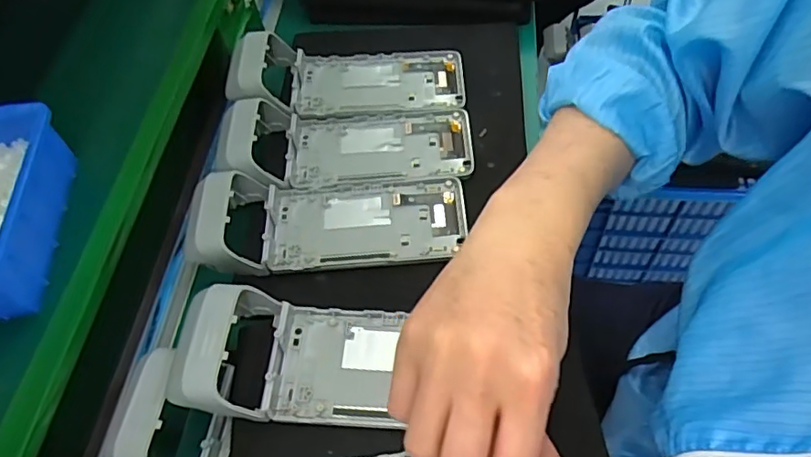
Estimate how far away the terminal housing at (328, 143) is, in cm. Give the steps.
Endpoints: (219, 140), (474, 153)
Real size ≈ 23.1 cm
Apparent size = √((474 - 219)² + (153 - 140)²) = 255 px
Focal length ≈ 570 px
Depth = focal length · real size / apparent size = 570 · 23.1 / 255 = 51.6 cm
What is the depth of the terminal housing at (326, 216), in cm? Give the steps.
Endpoints: (186, 223), (467, 232)
Real size ≈ 23.5 cm
Apparent size = √((467 - 186)² + (232 - 223)²) = 281 px
Depth = focal length · real size / apparent size = 570 · 23.5 / 281 = 47.7 cm
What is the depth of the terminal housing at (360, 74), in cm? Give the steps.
Endpoints: (229, 68), (464, 92)
Real size ≈ 23.6 cm
Apparent size = √((464 - 229)² + (92 - 68)²) = 236 px
Depth = focal length · real size / apparent size = 570 · 23.6 / 236 = 57.0 cm
